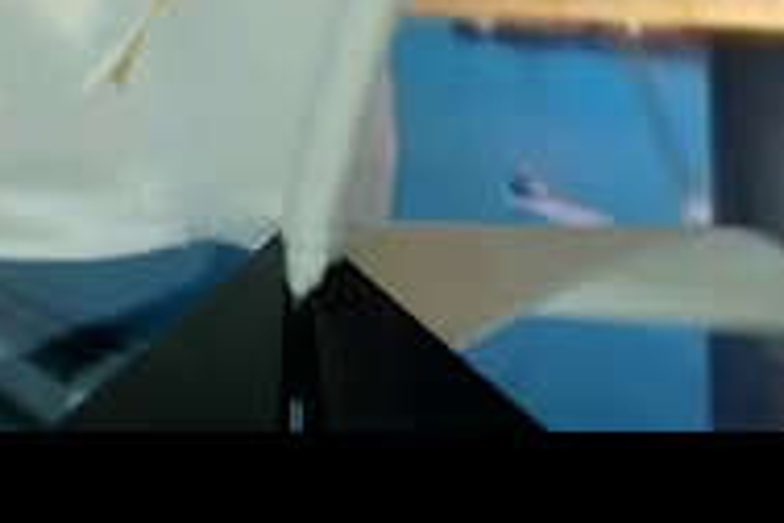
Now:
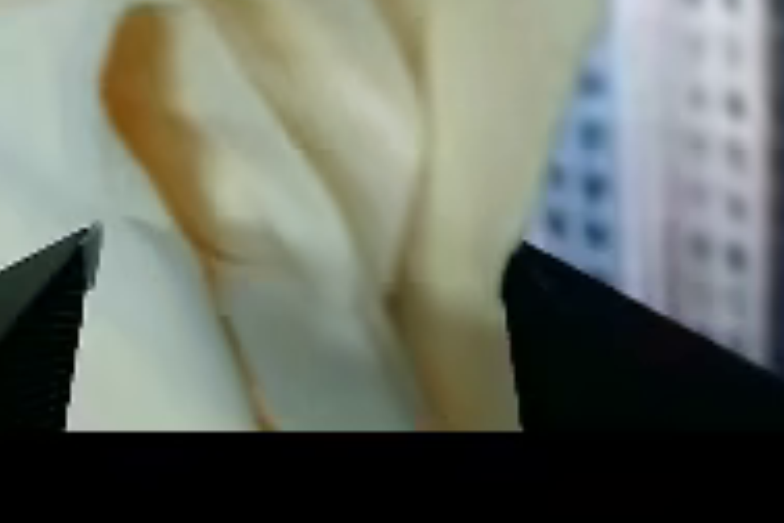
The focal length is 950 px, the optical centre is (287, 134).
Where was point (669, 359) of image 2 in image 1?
on the gripper
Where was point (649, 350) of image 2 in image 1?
on the gripper
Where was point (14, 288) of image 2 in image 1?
on the gripper
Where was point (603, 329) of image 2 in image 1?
on the gripper
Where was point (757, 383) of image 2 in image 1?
on the gripper
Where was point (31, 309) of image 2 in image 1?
on the gripper
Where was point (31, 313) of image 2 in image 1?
on the gripper
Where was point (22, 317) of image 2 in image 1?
on the gripper
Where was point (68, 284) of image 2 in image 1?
on the gripper
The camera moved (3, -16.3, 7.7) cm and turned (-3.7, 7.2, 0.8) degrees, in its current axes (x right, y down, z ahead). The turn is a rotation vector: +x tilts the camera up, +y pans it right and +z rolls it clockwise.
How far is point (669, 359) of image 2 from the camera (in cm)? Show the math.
Match in image 1: it moves with the camera, so can't triangulate
Depth ≈ 14.0 cm
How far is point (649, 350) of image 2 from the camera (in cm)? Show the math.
Match in image 1: it moves with the camera, so can't triangulate
Depth ≈ 14.4 cm
